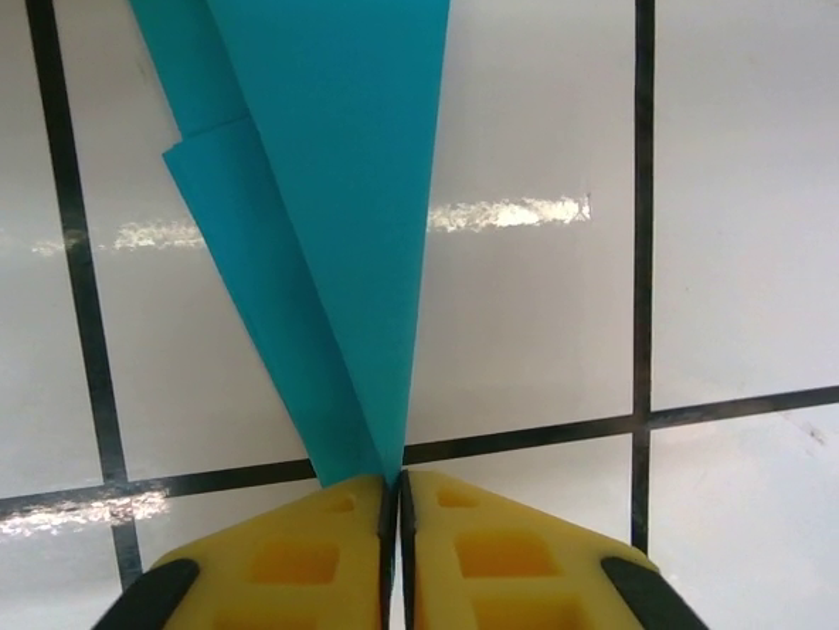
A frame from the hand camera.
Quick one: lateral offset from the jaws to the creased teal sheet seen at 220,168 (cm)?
left 2.8 cm

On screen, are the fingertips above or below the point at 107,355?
below

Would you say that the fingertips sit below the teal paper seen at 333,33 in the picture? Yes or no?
yes

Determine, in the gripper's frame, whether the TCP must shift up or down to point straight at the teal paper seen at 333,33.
up

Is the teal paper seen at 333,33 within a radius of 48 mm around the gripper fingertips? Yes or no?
no

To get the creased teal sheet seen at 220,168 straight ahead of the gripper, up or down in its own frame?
up

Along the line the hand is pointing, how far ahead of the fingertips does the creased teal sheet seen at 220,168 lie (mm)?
around 21 mm

